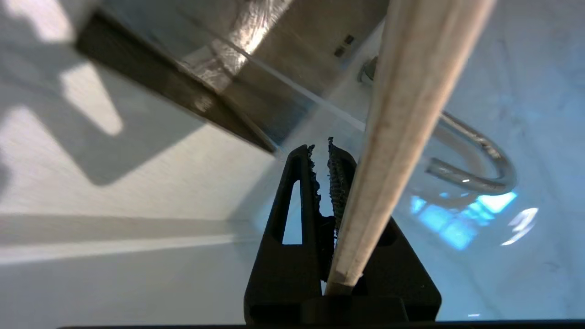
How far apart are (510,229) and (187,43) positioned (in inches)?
26.15

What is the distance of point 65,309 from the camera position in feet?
0.858

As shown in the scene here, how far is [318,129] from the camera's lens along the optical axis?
62.2cm

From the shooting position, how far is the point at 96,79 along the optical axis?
9.71 inches

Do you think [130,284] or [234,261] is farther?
[234,261]

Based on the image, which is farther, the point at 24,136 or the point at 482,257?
the point at 482,257

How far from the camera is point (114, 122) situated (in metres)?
0.282

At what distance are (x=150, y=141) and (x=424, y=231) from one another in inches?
19.37

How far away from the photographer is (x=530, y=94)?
0.546 metres

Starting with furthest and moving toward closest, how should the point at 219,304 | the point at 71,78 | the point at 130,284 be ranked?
the point at 219,304
the point at 130,284
the point at 71,78

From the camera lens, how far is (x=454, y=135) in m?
0.567

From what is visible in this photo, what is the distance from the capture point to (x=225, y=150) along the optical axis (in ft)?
1.436

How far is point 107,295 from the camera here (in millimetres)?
300

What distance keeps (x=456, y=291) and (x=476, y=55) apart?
458 mm

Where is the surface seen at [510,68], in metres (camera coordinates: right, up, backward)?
(0.420, 0.187, -0.566)

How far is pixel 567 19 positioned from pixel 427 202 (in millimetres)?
431

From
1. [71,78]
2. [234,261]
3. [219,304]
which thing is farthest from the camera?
[234,261]

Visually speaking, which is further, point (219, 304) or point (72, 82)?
point (219, 304)

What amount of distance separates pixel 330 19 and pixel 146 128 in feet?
1.467

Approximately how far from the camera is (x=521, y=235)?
1.665 feet

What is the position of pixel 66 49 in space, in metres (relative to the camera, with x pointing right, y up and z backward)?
(-0.169, 0.086, -0.218)

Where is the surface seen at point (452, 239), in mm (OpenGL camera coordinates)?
(293, -138, -541)

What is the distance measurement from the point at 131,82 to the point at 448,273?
22.68 inches
